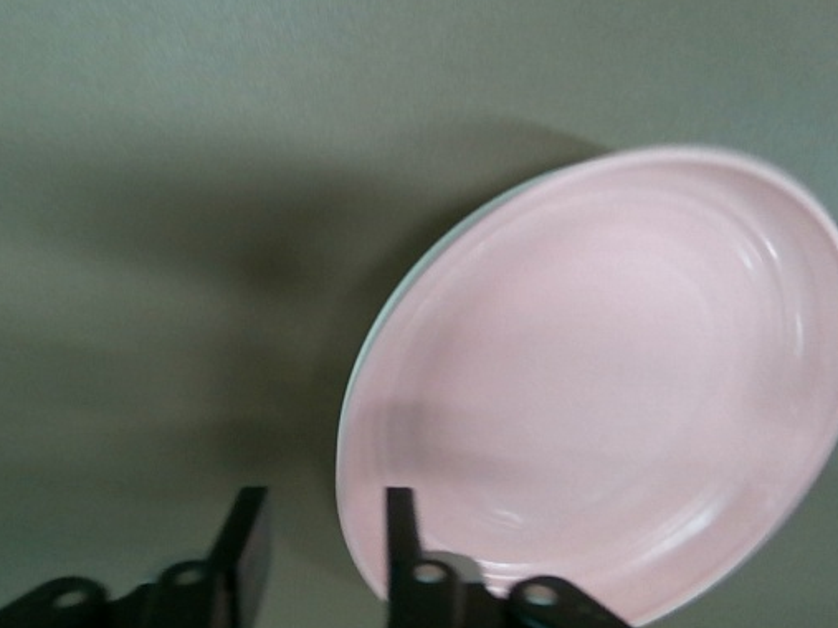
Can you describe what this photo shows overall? A shiny pink plate with a pale rim lies on a plain grey-green surface, cut off slightly at the right side of the view. Two black gripper fingers reach in from the bottom. Soft shadows spread across the surface to the left.
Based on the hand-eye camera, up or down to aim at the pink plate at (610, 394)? up
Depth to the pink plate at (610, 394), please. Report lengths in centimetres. 24.6 centimeters
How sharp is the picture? The picture is somewhat soft and blurry, without crisp detail.
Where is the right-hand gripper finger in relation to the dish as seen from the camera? It appears in front of the dish's lower left part, covering some of its edge.
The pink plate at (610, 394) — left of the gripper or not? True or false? false
